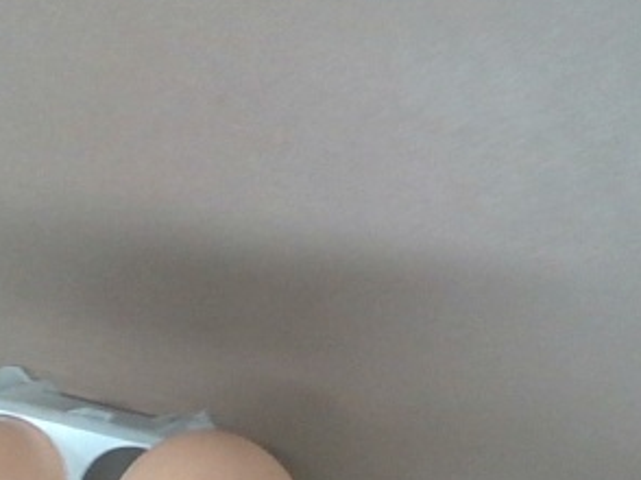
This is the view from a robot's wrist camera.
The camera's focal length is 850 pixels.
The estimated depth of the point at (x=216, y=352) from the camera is 296 millimetres.
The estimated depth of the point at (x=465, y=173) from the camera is 285 millimetres.
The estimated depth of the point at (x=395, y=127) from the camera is 287 millimetres.
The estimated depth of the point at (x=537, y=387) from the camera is 286 millimetres.
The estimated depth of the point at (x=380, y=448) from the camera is 292 millimetres.
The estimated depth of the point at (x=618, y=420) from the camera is 284 millimetres.
